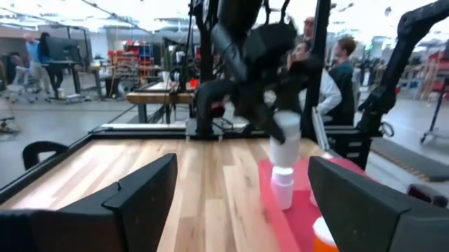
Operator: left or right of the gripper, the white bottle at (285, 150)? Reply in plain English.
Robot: Going by the photo, right.
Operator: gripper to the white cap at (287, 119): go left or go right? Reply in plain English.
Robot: I'd say right.
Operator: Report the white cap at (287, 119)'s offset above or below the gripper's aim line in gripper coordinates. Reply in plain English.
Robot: The up/down offset of the white cap at (287, 119) from the tool axis, in the tool frame, is 1.4 in down.
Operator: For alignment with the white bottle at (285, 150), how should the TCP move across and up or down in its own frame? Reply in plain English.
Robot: Go 2.8 in to the right and 3.1 in down.
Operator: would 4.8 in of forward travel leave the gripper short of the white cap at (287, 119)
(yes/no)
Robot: yes
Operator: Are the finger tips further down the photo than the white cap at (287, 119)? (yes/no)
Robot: Yes.
